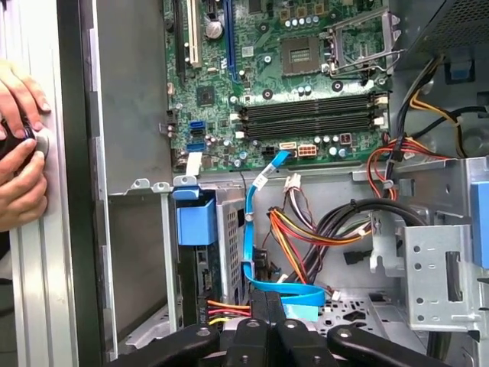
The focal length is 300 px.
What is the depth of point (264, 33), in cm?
33.2
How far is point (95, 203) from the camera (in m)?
0.208
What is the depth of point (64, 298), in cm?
41.6
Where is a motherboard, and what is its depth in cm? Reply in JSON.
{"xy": [269, 76], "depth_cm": 33.2}
